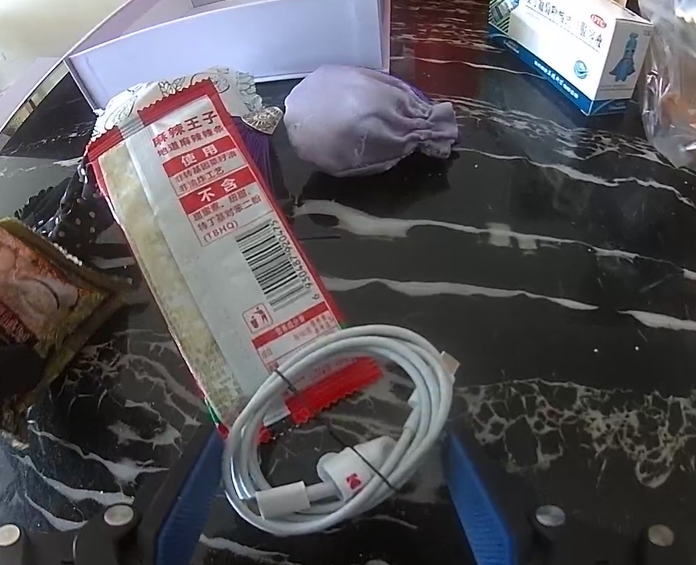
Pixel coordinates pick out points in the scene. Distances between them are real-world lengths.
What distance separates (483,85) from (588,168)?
3.47 inches

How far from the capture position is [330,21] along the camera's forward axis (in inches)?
8.21

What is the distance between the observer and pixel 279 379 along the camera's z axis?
4.94 inches

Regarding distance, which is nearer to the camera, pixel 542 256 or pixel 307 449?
pixel 307 449

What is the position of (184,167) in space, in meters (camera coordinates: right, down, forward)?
(-0.059, -0.043, 0.139)

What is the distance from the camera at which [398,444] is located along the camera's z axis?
0.110 meters

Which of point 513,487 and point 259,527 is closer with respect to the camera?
point 513,487

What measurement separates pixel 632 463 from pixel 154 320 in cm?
19.4

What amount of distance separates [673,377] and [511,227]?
0.096 metres

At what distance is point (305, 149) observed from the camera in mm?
165

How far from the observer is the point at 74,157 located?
0.237 m

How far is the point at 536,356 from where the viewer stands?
0.446 feet

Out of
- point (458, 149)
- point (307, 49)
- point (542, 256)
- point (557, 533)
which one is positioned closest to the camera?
point (557, 533)

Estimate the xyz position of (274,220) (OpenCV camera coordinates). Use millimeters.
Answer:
(-25, -22, 141)

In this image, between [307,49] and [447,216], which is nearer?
[447,216]

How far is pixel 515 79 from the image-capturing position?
0.770ft

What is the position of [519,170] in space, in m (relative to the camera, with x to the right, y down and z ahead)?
(0.085, -0.057, 0.186)

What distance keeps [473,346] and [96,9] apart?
867 mm

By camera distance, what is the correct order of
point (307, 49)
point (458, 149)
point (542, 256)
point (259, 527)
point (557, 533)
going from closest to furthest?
point (557, 533) → point (259, 527) → point (542, 256) → point (458, 149) → point (307, 49)

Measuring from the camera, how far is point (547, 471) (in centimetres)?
11.4

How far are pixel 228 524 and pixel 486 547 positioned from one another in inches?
3.30

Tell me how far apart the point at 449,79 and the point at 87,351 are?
0.253 m

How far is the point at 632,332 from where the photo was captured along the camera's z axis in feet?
0.448
